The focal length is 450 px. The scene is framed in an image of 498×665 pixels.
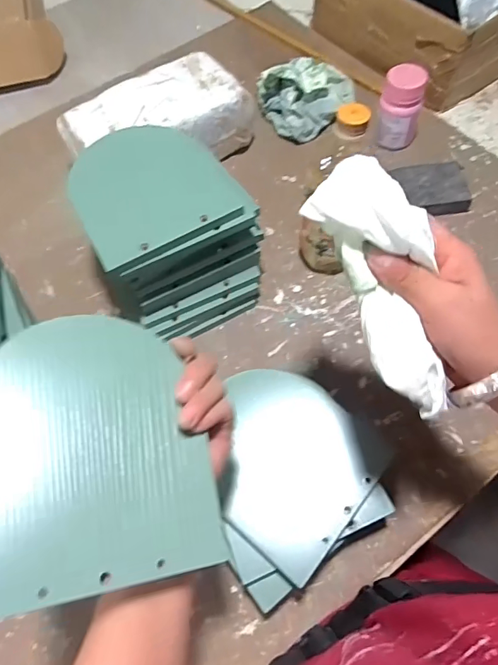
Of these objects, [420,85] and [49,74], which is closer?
[420,85]

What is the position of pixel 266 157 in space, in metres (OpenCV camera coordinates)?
(0.026, -0.263, 0.677)

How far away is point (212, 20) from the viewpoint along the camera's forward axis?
859 millimetres

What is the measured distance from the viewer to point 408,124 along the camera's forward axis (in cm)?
64.0

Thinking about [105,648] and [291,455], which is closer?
[105,648]

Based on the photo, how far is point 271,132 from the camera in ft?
2.290

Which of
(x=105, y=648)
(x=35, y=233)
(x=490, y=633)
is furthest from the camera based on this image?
(x=35, y=233)

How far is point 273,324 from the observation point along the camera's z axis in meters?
0.549

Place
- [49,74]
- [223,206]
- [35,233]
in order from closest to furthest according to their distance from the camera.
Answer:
[223,206] → [35,233] → [49,74]

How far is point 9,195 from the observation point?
66.4 cm

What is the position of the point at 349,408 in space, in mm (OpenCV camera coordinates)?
(112, 85, 495)

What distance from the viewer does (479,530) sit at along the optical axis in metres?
1.183

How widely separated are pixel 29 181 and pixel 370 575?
689 millimetres

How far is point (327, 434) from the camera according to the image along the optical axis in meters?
0.418

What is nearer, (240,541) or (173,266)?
(240,541)

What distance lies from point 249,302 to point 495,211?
13.98 inches

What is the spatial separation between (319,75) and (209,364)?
0.549 metres

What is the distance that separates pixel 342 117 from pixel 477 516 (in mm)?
1158

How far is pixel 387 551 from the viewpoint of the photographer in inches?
16.76

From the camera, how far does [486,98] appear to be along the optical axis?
2.414 feet

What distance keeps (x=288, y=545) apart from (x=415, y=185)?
476 millimetres

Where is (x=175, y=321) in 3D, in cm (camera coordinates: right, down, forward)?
(-8.5, -1.3, 51.6)

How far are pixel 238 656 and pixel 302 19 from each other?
3.312 feet
